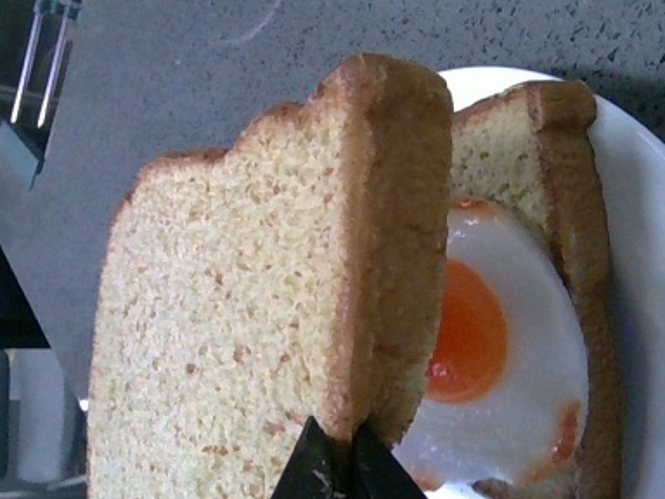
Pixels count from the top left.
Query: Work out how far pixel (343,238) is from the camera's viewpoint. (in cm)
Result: 9.6 centimetres.
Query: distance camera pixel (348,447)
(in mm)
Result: 91 millimetres.
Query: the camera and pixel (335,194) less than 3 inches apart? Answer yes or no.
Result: No.
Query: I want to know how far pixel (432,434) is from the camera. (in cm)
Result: 18.1 centimetres.
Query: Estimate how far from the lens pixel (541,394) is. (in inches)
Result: 6.4 inches.
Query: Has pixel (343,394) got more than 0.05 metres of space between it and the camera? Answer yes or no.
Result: Yes.
